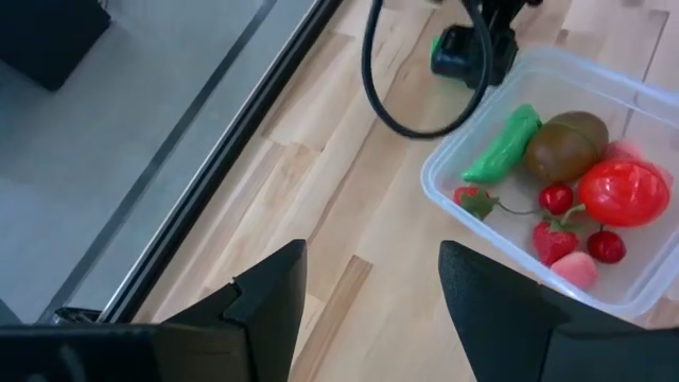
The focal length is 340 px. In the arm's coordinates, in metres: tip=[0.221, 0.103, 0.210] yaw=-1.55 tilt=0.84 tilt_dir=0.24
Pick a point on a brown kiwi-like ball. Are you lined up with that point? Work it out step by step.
Brown kiwi-like ball: at (569, 143)
Where the gripper would land if it went straight down: (414, 326)
Gap right in the image ≈ 0.139 m
Gap up in the image ≈ 0.129 m
Image right, in the arm's axes = (cos(yaw), sin(yaw)) = (cos(-1.55), sin(-1.55)) = (0.021, -1.000)
Image up, in the arm's axes = (-sin(yaw), cos(yaw)) = (1.000, 0.021)
Move = gap right × image right + gap up × image up = 0.139 × (0.021, -1.000) + 0.129 × (1.000, 0.021) = (0.132, -0.136) m
Goal = tip + move = (0.221, 0.103) + (0.132, -0.136) = (0.353, -0.033) m
Length of the move = √(0.132² + (-0.136)²) = 0.190 m
Lined up (within 0.02 m)? 0.190 ≥ 0.02, so no
